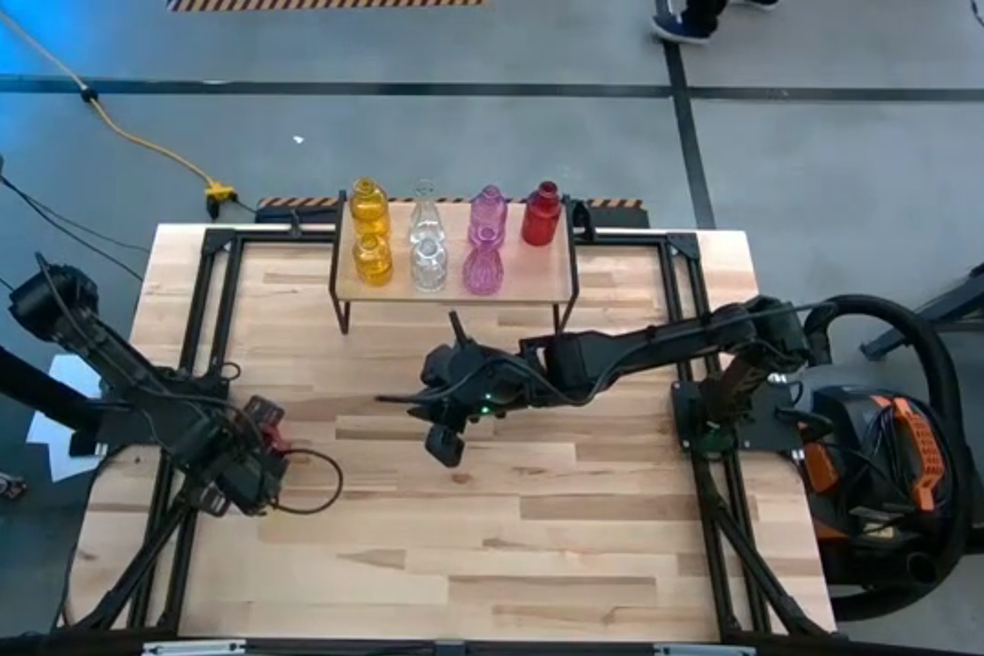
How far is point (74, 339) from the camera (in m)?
0.664
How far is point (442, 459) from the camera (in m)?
0.720
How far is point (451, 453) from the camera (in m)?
0.717
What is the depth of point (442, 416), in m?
0.758
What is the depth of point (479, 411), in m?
0.738
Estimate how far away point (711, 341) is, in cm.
63.7
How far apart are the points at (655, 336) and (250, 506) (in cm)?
53.4
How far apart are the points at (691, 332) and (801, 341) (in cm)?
13.4
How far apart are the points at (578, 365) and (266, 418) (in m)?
0.478
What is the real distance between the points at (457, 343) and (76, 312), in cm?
46.4
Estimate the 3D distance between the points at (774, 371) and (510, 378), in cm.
31.3
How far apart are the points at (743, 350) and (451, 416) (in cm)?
35.0
